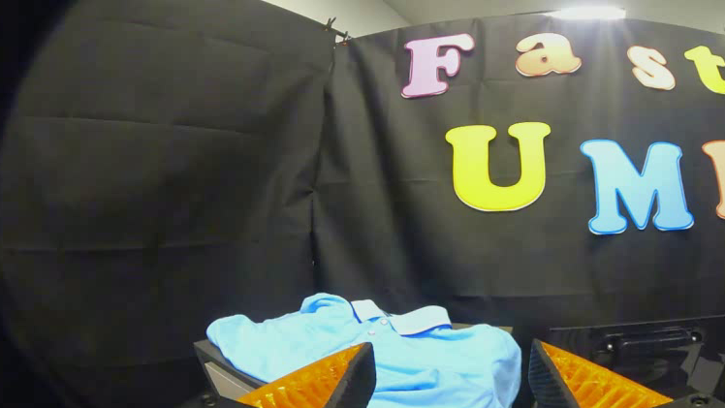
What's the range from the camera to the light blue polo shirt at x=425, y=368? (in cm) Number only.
29.1
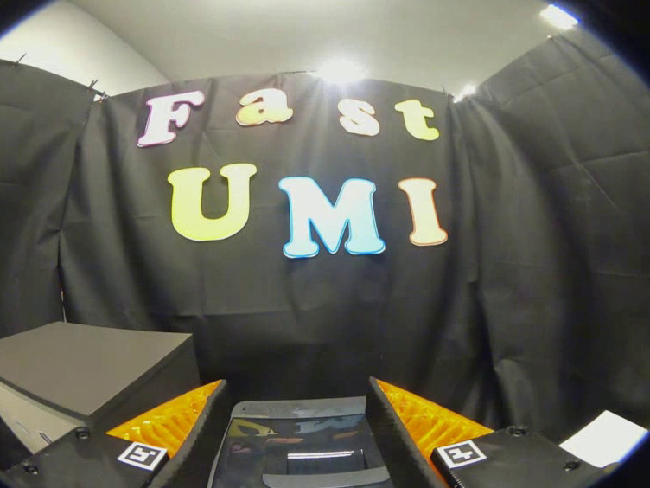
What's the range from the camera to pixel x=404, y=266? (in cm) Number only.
97.3
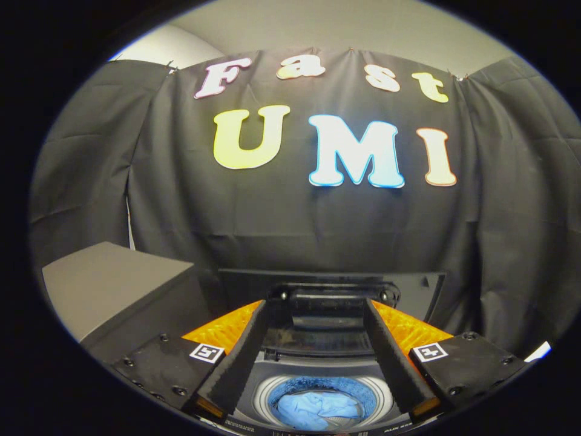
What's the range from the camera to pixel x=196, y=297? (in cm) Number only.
30.4
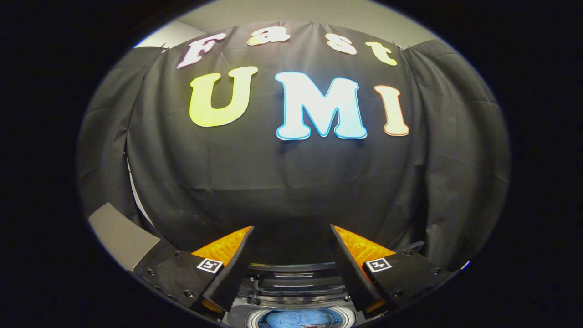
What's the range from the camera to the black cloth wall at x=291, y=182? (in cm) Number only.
53.0
